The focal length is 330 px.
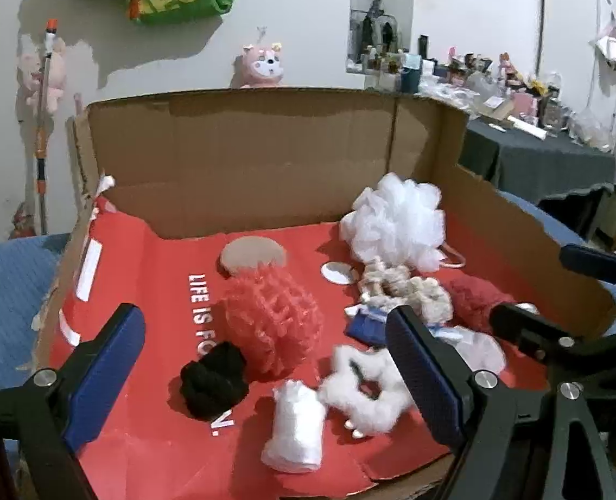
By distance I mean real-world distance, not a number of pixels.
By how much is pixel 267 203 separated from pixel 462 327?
0.204 metres

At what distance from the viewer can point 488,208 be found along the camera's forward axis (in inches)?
11.64

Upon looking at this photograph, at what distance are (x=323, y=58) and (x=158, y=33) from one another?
58.9 cm

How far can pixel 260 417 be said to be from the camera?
0.171 metres

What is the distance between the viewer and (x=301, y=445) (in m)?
0.140

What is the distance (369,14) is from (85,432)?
137.6cm

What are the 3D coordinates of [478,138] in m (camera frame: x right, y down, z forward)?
(0.452, -0.274, 0.752)

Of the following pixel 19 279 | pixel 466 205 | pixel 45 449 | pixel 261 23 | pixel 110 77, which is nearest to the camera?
pixel 45 449

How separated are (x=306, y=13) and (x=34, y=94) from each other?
0.957 metres

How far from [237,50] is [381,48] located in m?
0.561

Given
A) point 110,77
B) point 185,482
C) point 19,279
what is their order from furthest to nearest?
point 110,77 → point 19,279 → point 185,482

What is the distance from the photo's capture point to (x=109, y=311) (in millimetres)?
186

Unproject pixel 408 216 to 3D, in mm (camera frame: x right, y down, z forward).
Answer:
(84, -27, 267)

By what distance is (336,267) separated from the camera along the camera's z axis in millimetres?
293

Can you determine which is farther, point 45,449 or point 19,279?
point 19,279

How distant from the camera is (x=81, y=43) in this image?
73.1cm

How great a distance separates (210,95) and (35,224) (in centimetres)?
124.5

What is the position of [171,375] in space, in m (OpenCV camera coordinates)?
(-0.081, 0.079, 0.184)

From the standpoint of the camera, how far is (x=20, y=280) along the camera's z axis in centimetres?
21.9

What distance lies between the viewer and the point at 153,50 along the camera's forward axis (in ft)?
2.791

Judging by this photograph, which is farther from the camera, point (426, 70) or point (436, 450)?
point (426, 70)

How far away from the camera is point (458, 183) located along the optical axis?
331 mm

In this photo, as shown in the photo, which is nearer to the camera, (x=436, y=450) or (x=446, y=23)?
(x=436, y=450)
